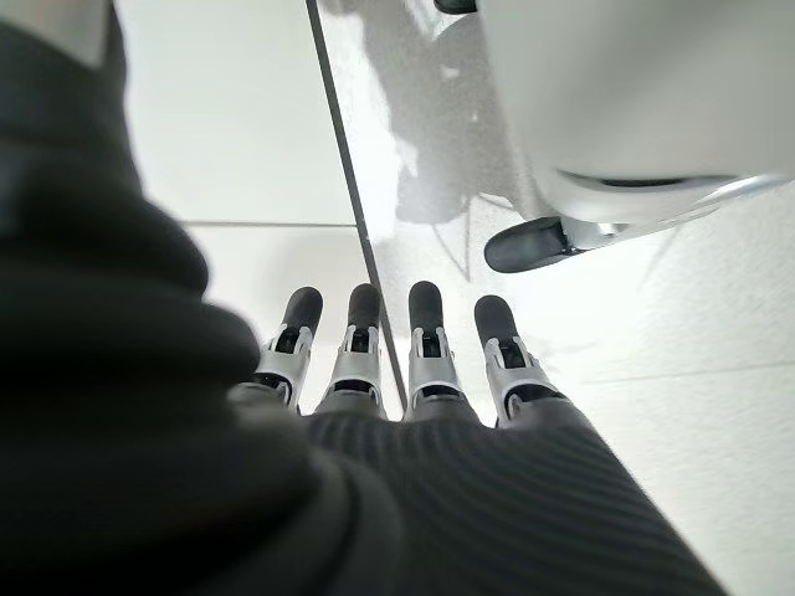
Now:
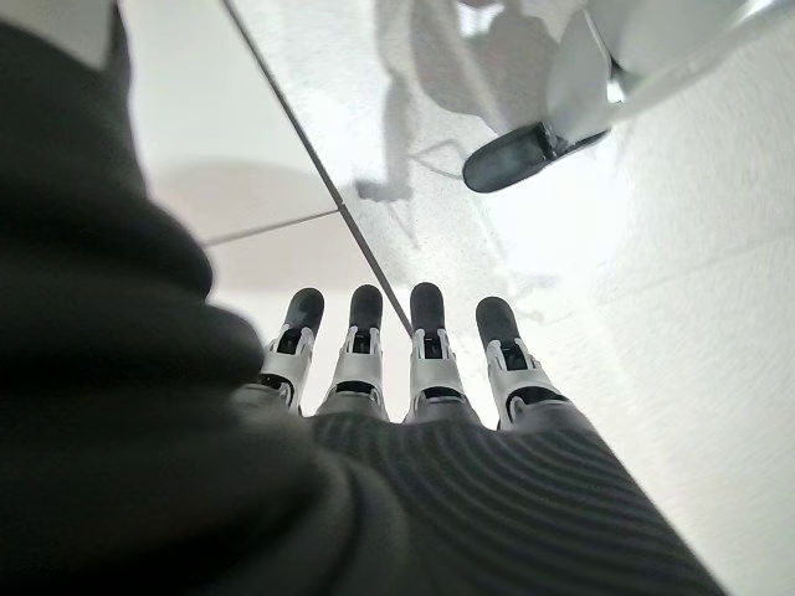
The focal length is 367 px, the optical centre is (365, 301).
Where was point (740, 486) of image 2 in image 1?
out of view
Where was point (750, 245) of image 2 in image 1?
[740, 367]
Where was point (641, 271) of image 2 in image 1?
[630, 363]
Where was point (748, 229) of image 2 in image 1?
[741, 351]
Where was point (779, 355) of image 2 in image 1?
[745, 480]
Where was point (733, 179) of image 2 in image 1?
[737, 301]
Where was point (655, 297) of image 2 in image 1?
[637, 391]
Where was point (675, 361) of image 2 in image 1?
[643, 458]
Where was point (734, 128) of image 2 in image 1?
[748, 254]
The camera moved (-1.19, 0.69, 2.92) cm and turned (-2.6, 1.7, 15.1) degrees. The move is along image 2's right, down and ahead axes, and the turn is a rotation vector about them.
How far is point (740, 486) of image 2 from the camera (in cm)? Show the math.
In image 1: out of view, so can't triangulate
Depth by eye: about 55.7 cm
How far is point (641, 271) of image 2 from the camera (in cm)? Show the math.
In image 1: (630, 363)
Lens distortion: small
With the camera's turn undone = (630, 363) rotated by (2.6, -1.7, -15.1) degrees = (618, 277)
Shift in x = 618 - 641 = -23 px
Pixels from centre = 618 - 365 = 253 px
Depth = (focal length * move right - pixels from centre * move ahead) / shift = (367 * (-1.19) - 253 * 2.92) / (-23) = (-436.73 - 738.76) / (-23) = -1175.49 / (-23) = 51.1 cm
